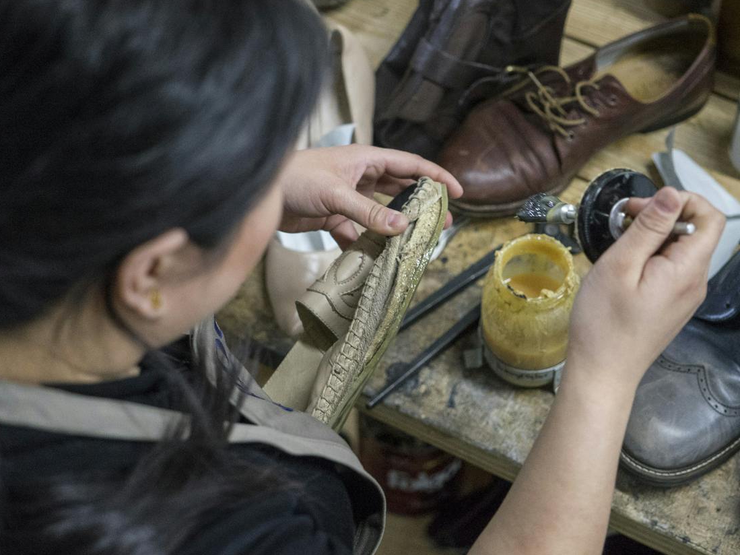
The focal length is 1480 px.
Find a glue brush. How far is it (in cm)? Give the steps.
Location: (570, 213)
Endpoints: (520, 207), (695, 228)
Size in pixels = sqrt((695 - 520)^2 + (228 - 207)^2) = 176 px
True size: about 14.3 cm
Distance = focal length * true size / size in pixels = 1480 * 14.3 / 176 = 120.2 cm
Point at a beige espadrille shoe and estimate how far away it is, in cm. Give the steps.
Location: (372, 318)
Endpoints: (297, 408), (439, 183)
Size in pixels = sqrt((439 - 297)^2 + (408 - 183)^2) = 266 px
True size: about 21.2 cm
Distance = focal length * true size / size in pixels = 1480 * 21.2 / 266 = 118.0 cm
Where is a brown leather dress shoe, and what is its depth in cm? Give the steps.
Location: (576, 112)
Endpoints: (455, 176), (712, 41)
Size in pixels = sqrt((712 - 455)^2 + (176 - 41)^2) = 290 px
True size: about 28.7 cm
Distance = focal length * true size / size in pixels = 1480 * 28.7 / 290 = 146.5 cm
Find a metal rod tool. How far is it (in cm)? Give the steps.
Location: (428, 354)
Endpoints: (369, 408), (491, 254)
Size in pixels = sqrt((491 - 369)^2 + (408 - 254)^2) = 196 px
True size: about 18.0 cm
Distance = focal length * true size / size in pixels = 1480 * 18.0 / 196 = 135.9 cm
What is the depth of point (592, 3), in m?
1.63
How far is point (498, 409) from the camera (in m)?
1.32
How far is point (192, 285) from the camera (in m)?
0.92
